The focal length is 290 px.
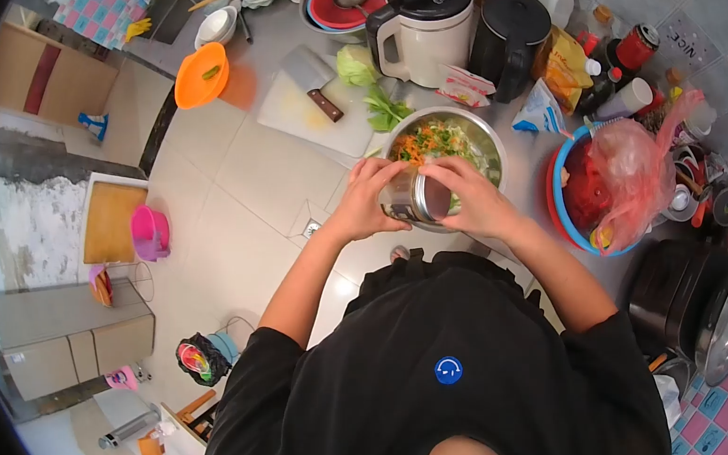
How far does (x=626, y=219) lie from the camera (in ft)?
1.040

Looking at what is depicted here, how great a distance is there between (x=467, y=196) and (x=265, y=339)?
1.118 feet

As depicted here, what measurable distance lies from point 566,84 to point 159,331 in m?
3.216

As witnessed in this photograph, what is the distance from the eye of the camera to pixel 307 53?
0.749 meters

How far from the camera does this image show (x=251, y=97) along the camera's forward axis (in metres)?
0.766

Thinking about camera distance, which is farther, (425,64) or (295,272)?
(425,64)

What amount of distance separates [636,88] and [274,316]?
790mm

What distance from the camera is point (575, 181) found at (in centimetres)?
45.2

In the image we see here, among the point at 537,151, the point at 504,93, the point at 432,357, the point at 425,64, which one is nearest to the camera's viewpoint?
the point at 432,357

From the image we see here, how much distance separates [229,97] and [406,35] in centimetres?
61.3

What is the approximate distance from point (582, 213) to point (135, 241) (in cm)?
268.2

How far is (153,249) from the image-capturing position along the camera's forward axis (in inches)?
70.69

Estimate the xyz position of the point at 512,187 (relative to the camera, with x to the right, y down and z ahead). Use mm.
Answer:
(381, -101, 670)

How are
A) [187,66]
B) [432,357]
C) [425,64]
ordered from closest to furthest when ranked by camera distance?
[432,357]
[425,64]
[187,66]

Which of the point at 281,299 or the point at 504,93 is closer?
the point at 281,299

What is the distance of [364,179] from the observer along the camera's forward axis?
416mm

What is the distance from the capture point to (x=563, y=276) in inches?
12.40

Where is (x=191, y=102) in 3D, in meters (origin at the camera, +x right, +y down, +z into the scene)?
(-0.583, -0.391, 0.761)

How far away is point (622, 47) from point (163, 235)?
251.3 cm

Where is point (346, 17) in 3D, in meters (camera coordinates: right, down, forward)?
(-0.067, -0.571, 0.641)

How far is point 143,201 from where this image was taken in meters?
2.080

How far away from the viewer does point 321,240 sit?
0.406 metres

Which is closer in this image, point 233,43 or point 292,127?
point 292,127
